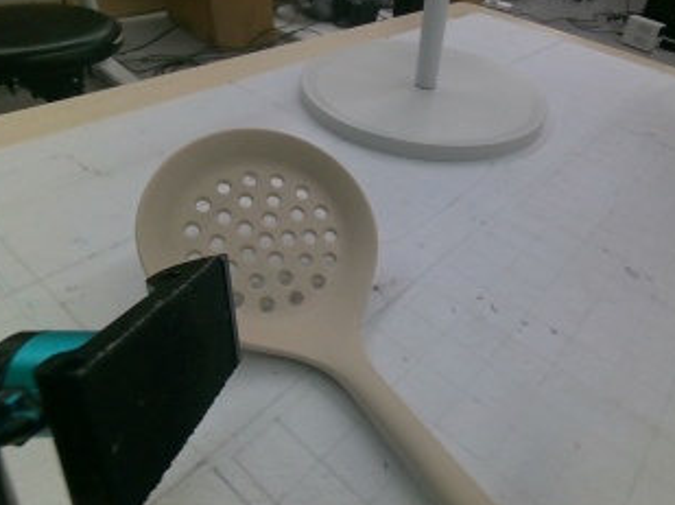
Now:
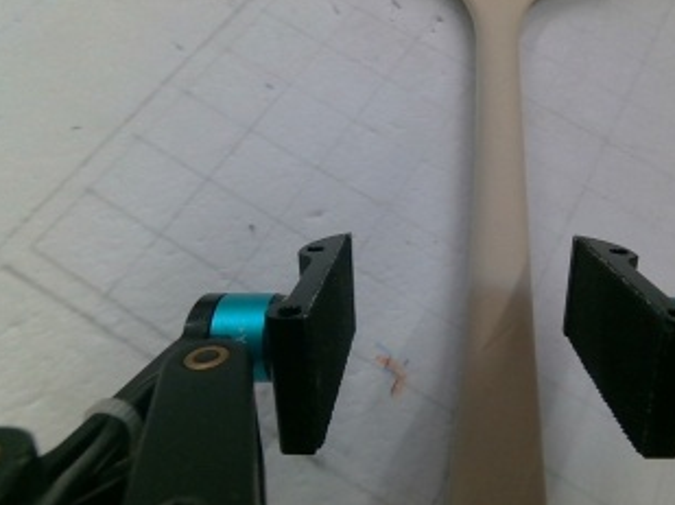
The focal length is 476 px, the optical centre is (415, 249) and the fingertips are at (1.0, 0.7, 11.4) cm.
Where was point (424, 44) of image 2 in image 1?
[514, 340]
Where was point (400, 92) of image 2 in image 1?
[496, 375]
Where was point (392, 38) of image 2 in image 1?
[491, 333]
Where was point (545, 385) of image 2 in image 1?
out of view
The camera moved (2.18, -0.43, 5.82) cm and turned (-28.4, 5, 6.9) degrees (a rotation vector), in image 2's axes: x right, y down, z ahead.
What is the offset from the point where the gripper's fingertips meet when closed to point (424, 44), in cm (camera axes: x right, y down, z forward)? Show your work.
Match in image 1: (514, 340)
Lens distortion: small
Corrected for the turn = (514, 340) rotated by (28.4, -5, -6.9) degrees = (469, 88)
Disparity in x = 469 - 424 = 45 px
Pixels from centre = 469 - 415 = 54 px
Depth = (focal length · move right - pixels from centre · move ahead) / disparity = (476 · 2.18 - 54 · 5.82) / 45 = (1037.68 - 314.28) / 45 = 723.4 / 45 = 16.1 cm
Right of the camera = (x - centre x) · depth / focal length = (424 - 415) · 16.1 / 476 = 0.3 cm
Down from the camera = (y - centre y) · depth / focal length = (44 - 249) · 16.1 / 476 = -6.9 cm
From the fingertips = (right, down, depth) - fingertips = (0.3, -6.9, 16.1) - (1.0, 0.7, 11.4) = (-0.7, -7.6, 4.7) cm
Would closing now pinch that exact spot? no
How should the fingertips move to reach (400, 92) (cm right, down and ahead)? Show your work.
Match in image 1: (496, 375)
Lens distortion: small
Corrected for the turn = (496, 375) rotated by (28.4, -5, -6.9) degrees = (453, 126)
Disparity in x = 453 - 400 = 53 px
Pixels from centre = 453 - 415 = 38 px
Depth = (focal length · move right - pixels from centre · move ahead) / disparity = (476 · 2.18 - 38 · 5.82) / 53 = (1037.68 - 221.16) / 53 = 816.52 / 53 = 15.4 cm
Right of the camera = (x - centre x) · depth / focal length = (400 - 415) · 15.4 / 476 = -0.5 cm
Down from the camera = (y - centre y) · depth / focal length = (92 - 249) · 15.4 / 476 = -5.1 cm
From the fingertips = (right, down, depth) - fingertips = (-0.5, -5.1, 15.4) - (1.0, 0.7, 11.4) = (-1.5, -5.8, 4.0) cm
Would closing now pinch that exact spot? no
